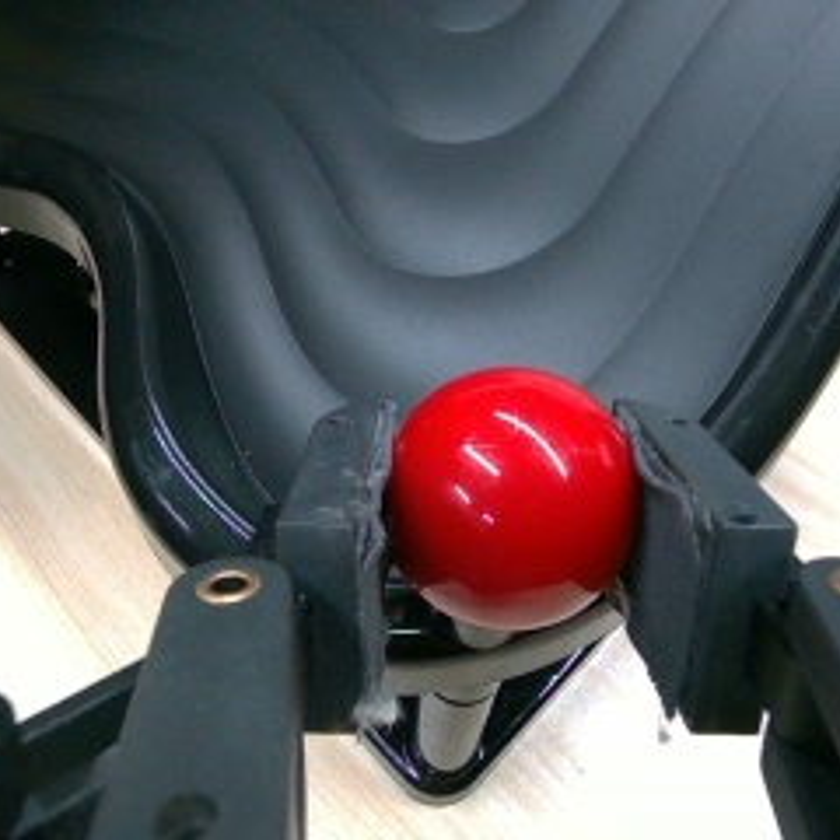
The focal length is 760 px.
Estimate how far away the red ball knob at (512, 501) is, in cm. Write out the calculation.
Real size ~ 3.1 cm
Edge pixels: (493, 628), (532, 372)
Size in pixels = sqrt((532 - 493)**2 + (628 - 372)**2) = 259 px
Distance = focal length * real size / size in pixels = 760 * 3.1 / 259 = 9.1 cm
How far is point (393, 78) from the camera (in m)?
0.184
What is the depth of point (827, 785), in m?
0.066
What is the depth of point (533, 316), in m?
0.159
